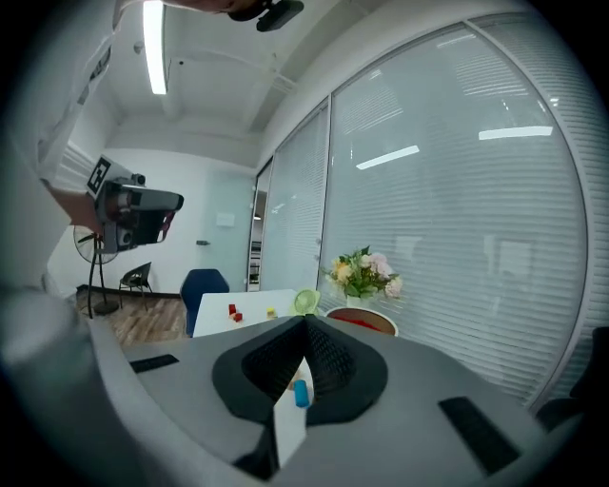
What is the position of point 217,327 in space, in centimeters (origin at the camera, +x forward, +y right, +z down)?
(45.4, -34.0, 31.8)

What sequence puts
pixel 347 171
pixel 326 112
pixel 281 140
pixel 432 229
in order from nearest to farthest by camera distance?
pixel 432 229 → pixel 347 171 → pixel 326 112 → pixel 281 140

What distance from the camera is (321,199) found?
0.829m

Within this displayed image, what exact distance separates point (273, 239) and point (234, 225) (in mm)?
1276

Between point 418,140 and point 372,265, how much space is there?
1.666 feet

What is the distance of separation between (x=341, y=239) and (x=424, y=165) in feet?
1.558

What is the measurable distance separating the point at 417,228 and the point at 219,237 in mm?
2515

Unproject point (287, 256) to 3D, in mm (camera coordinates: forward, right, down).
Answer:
(1127, -146, 92)

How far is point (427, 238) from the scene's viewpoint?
0.382 meters

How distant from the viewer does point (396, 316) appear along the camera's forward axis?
1.469ft

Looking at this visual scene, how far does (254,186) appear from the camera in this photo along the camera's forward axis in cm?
239.4

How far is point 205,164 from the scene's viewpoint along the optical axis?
1.917 meters

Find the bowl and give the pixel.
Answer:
(362,322)

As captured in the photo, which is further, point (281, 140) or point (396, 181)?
point (281, 140)

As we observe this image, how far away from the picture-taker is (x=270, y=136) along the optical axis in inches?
74.13

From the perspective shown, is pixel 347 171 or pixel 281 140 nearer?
pixel 347 171

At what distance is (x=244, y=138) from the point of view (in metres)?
2.202

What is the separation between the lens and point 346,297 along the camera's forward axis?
429 millimetres
